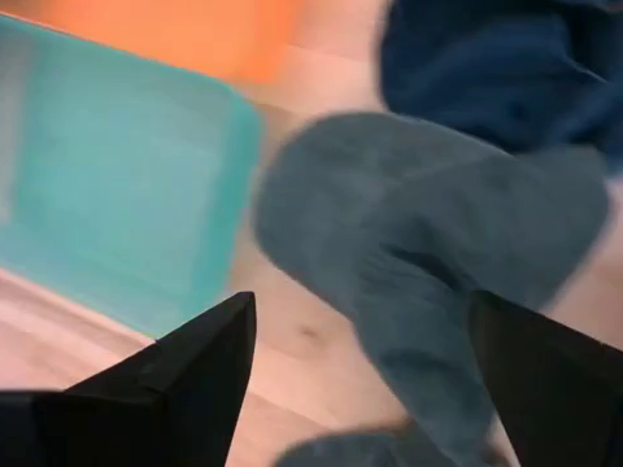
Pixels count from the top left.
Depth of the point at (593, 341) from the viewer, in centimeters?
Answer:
7.2 cm
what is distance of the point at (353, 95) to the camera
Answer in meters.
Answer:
0.303 m
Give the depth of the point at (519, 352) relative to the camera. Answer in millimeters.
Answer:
81 mm
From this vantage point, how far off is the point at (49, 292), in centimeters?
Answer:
41.3 cm
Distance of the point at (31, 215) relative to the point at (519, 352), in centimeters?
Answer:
44.8 cm
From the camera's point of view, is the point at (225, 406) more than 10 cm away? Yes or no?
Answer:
no
